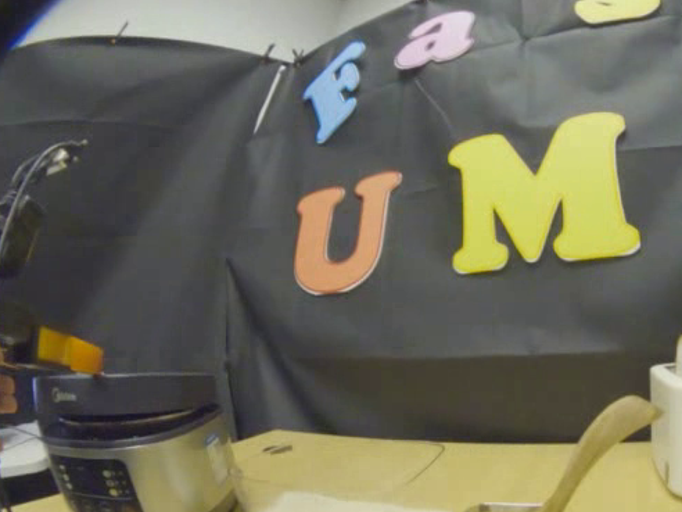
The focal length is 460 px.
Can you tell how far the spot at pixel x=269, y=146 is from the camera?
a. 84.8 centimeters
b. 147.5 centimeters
b. 147.5 centimeters

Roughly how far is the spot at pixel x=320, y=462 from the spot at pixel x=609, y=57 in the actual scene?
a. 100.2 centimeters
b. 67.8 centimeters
a. 100.2 centimeters

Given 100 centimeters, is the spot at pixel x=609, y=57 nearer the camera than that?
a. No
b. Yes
b. Yes

